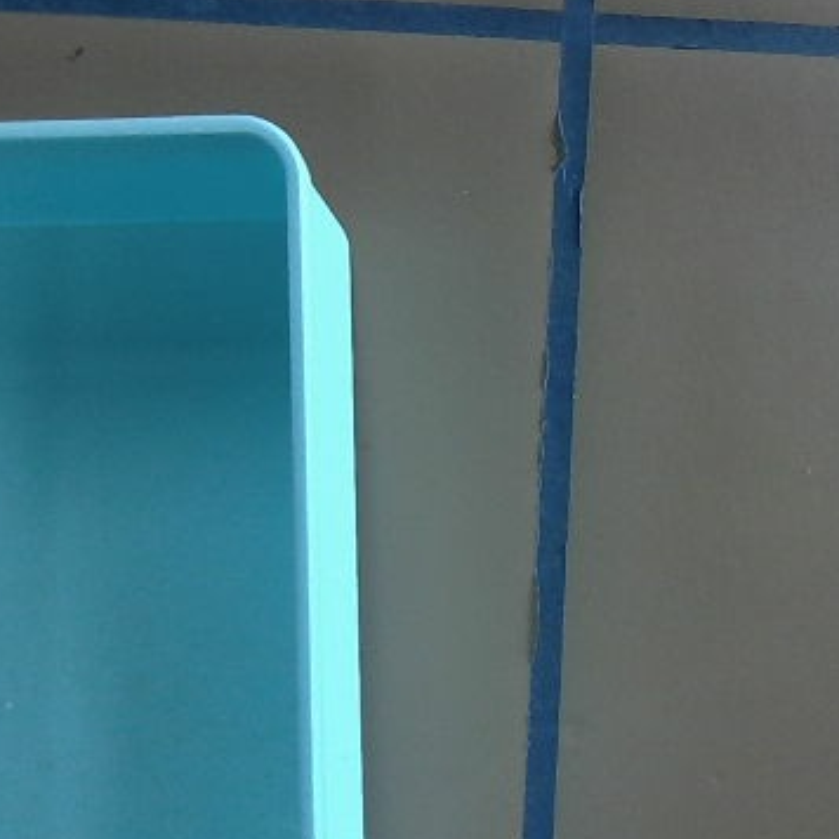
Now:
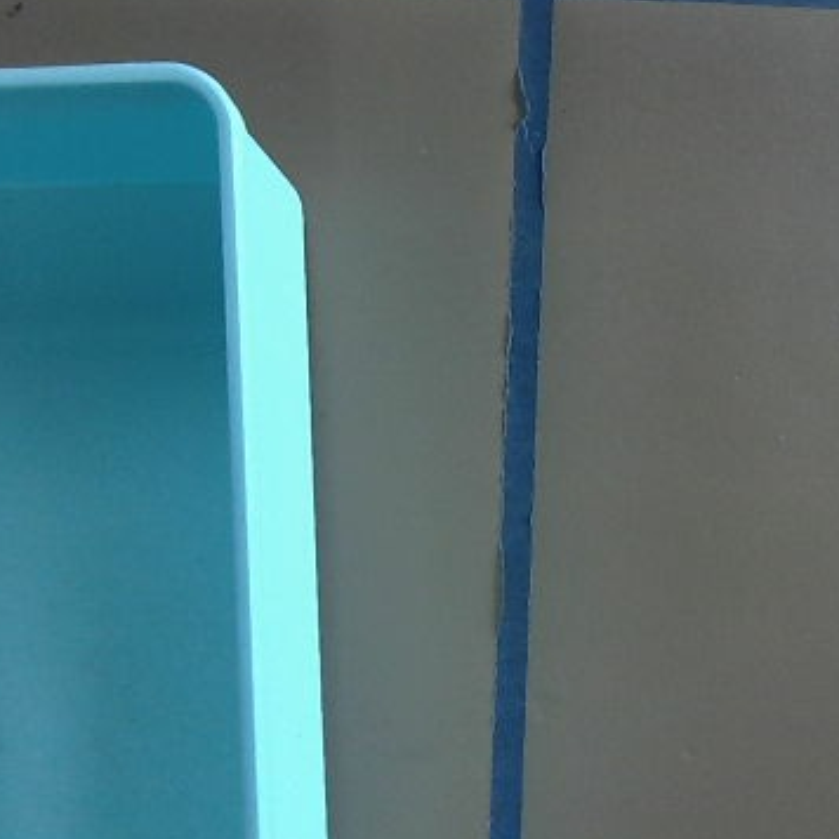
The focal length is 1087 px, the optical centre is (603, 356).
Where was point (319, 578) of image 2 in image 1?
[359, 604]
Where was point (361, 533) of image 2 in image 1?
[401, 561]
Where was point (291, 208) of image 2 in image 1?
[340, 246]
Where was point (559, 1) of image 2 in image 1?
[598, 49]
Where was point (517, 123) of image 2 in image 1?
[556, 166]
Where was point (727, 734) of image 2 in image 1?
[754, 760]
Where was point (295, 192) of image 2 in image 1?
[343, 230]
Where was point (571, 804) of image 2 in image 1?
[602, 828]
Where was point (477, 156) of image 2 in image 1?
[517, 197]
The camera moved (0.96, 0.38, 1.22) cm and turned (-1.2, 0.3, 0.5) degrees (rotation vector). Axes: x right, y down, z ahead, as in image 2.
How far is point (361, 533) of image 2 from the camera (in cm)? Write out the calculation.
Same point in image 1: (401, 561)
Lens distortion: small
Without the rotation = (401, 561) rotated by (1.2, -0.3, -0.5) degrees = (398, 539)
Disparity in x = 398 - 361 = 37 px
Pixels from centre = 398 - 603 = -205 px
Depth = (focal length * move right - pixels from centre * move ahead) / disparity = (1087 * 0.96 - (-205) * 1.22) / 37 = (1043.52 - (-250.1)) / 37 = 1293.62 / 37 = 35.0 cm
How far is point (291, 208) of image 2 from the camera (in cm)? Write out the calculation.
Same point in image 1: (340, 246)
Lens distortion: small
Without the rotation = (340, 246) rotated by (1.2, -0.3, -0.5) degrees = (332, 225)
Disparity in x = 332 - 291 = 41 px
Pixels from centre = 332 - 603 = -271 px
Depth = (focal length * move right - pixels from centre * move ahead) / disparity = (1087 * 0.96 - (-271) * 1.22) / 41 = (1043.52 - (-330.62)) / 41 = 1374.14 / 41 = 33.5 cm
